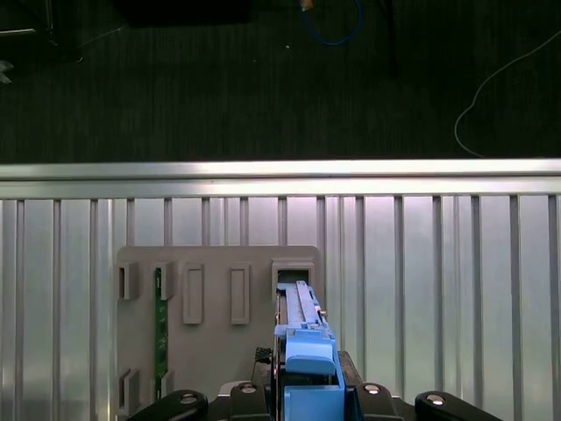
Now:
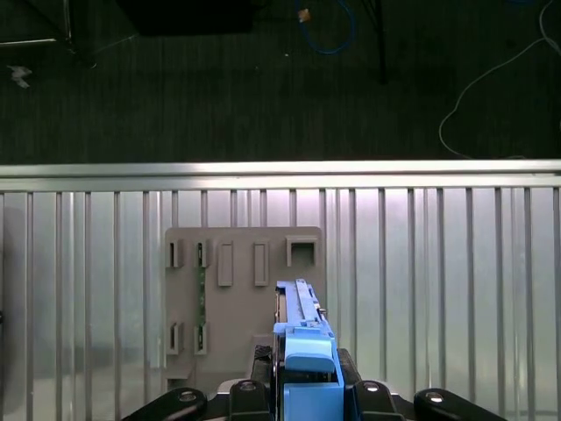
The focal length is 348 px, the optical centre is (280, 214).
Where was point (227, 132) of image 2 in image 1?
[223, 131]
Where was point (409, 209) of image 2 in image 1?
[434, 222]
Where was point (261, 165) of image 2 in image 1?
[241, 165]
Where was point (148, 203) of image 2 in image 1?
[97, 215]
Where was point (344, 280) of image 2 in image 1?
[348, 315]
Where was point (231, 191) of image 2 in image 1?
[203, 199]
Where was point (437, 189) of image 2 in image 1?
[472, 196]
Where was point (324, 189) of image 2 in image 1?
[324, 197]
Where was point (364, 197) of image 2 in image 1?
[375, 208]
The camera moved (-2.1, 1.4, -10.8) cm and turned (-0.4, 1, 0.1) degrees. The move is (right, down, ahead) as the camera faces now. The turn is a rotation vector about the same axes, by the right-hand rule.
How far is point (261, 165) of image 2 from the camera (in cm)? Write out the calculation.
Same point in image 1: (241, 165)
Lens distortion: small
With the camera's turn undone = (241, 165) rotated by (0.4, -1, -0.1) degrees = (235, 162)
Parallax in x = 235 - 261 = -26 px
Pixels from centre = 235 - 280 = -45 px
Depth = (focal length * move right - pixels from centre * move ahead) / parallax = (348 * (-2.1) - (-45) * (-10.8)) / (-26) = (-730.8 - 486) / (-26) = -1216.8 / (-26) = 46.8 cm
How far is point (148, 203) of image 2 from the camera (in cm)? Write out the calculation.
Same point in image 1: (97, 215)
Lens distortion: small
With the camera's turn undone = (97, 215) rotated by (0.4, -1, -0.1) degrees = (89, 213)
Parallax in x = 89 - 148 = -59 px
Pixels from centre = 89 - 280 = -191 px
Depth = (focal length * move right - pixels from centre * move ahead) / parallax = (348 * (-2.1) - (-191) * (-10.8)) / (-59) = (-730.8 - 2062.8) / (-59) = -2793.6 / (-59) = 47.3 cm
